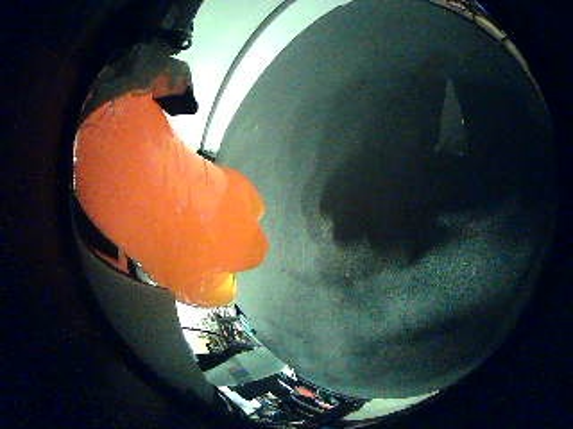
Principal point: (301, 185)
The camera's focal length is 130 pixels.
Depth-wise, the surface at (298, 143) or the surface at (308, 174): which comes first?
Answer:
the surface at (308, 174)
I'd like the distance from the camera to the surface at (373, 229). Use inches. Round it. Write numbers in words.
Answer:
three inches
Range to the surface at (280, 159), in inches? Round it. Write numbers in words.
Answer:
seven inches
the depth at the surface at (333, 211), in inches? Round it. Write numbers in words.
Answer:
four inches
Quick check: how far is the surface at (333, 211) from the surface at (308, 174), in inches? Round it. Write numbers in words.
Answer:
two inches
distance camera the surface at (339, 290)
Use inches. Round it. Write numbers in words.
Answer:
three inches
I'd like the distance from the camera to the surface at (351, 301). Use inches. Round it. Write numbers in words.
Answer:
three inches
